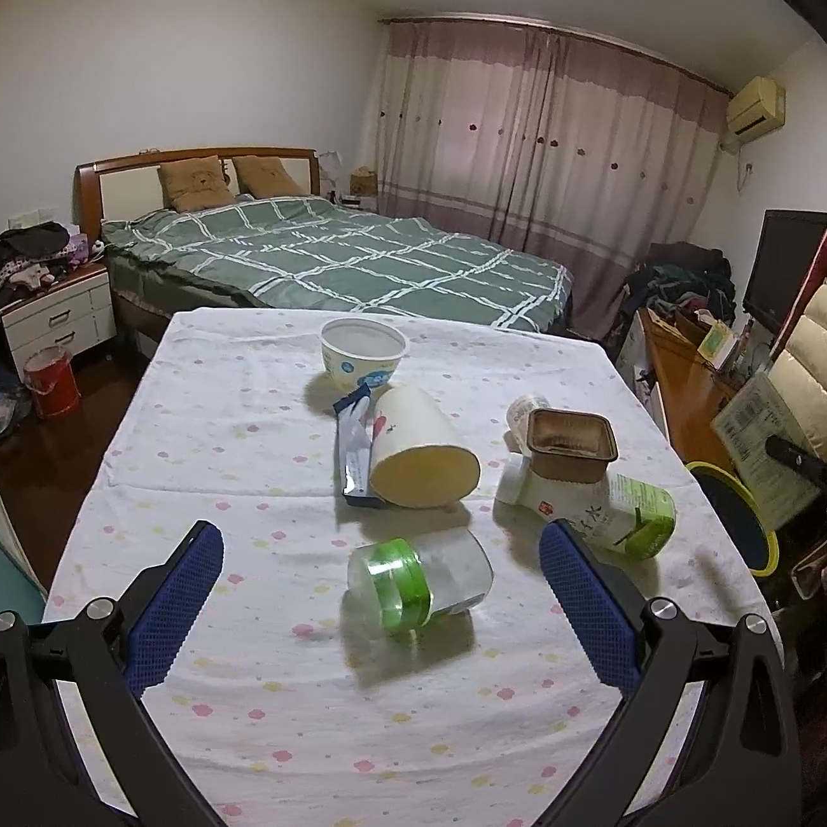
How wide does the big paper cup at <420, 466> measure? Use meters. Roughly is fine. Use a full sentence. Width-wise, the big paper cup at <420, 466> comes in at 0.07 m.
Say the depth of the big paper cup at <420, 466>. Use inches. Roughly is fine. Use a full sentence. Along the camera's viewing axis, the big paper cup at <420, 466> is 10 in out.
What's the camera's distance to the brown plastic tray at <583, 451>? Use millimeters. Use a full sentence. Measured from the camera, the brown plastic tray at <583, 451> is 262 mm away.
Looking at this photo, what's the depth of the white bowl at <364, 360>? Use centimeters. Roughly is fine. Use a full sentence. From the viewpoint of this photo, the white bowl at <364, 360> is 36 cm away.
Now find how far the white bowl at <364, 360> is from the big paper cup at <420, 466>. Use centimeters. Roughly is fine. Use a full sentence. The estimated distance from the white bowl at <364, 360> to the big paper cup at <420, 466> is 13 cm.
